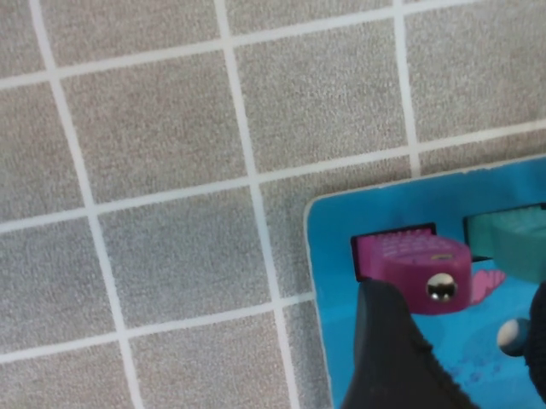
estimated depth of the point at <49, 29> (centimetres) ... 14.0
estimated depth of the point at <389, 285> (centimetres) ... 11.0
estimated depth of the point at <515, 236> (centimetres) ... 12.9
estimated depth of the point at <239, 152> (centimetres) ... 14.7
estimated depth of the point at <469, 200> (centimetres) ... 14.7
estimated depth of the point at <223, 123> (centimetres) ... 14.6
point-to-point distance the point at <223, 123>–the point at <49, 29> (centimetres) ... 5.2
